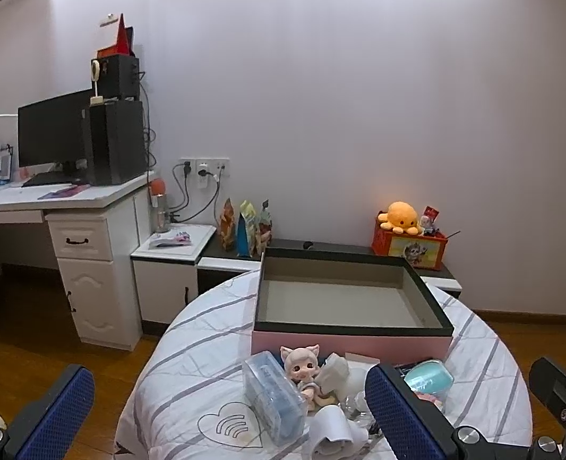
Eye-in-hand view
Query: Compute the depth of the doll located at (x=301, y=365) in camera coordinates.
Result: 35 cm
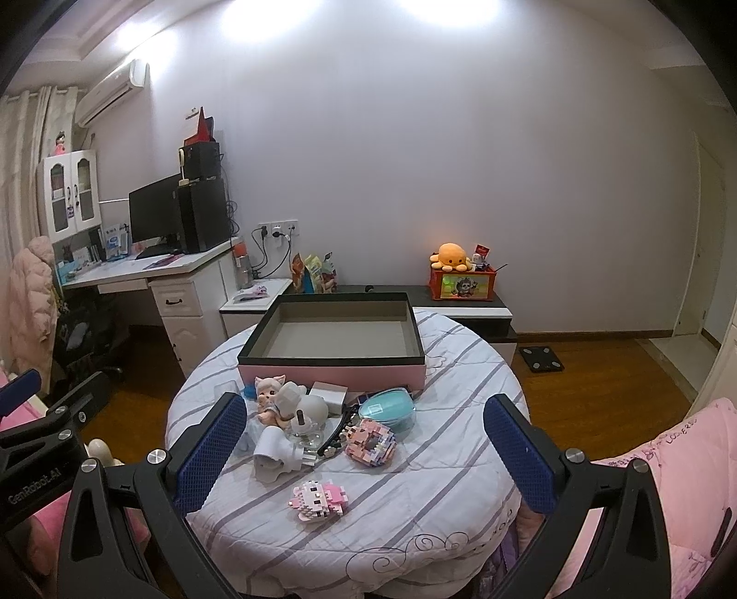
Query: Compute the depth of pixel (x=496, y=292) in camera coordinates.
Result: 158 cm
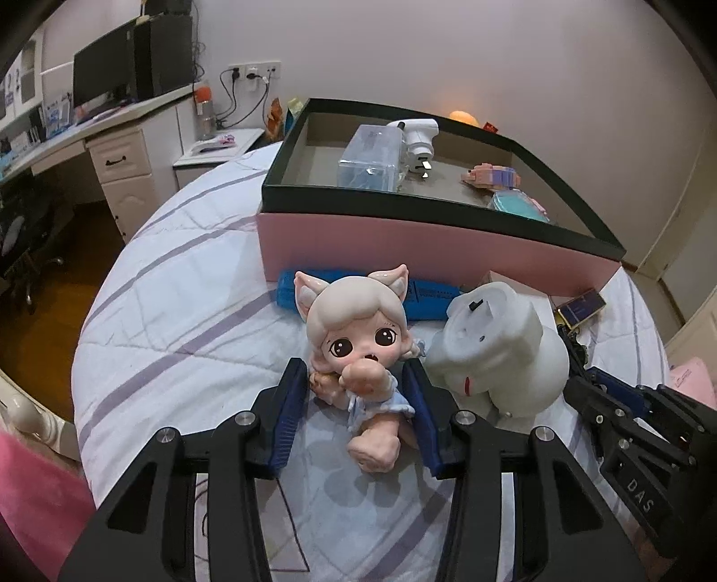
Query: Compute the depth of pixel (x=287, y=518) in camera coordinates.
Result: 7 cm
